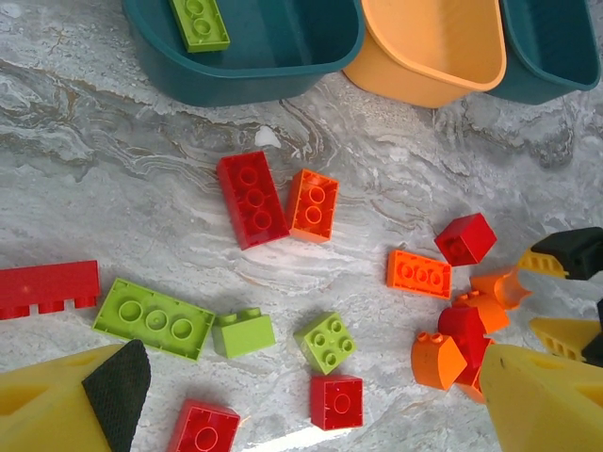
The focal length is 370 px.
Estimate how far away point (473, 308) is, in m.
0.313
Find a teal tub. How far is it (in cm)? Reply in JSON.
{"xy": [287, 42], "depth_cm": 31.2}
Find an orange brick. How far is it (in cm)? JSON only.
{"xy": [438, 363], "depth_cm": 28.5}
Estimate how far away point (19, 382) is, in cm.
7.2
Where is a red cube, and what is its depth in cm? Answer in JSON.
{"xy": [467, 239], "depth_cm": 32.5}
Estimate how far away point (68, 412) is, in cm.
6.6
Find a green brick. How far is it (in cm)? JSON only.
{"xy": [171, 325], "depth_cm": 22.7}
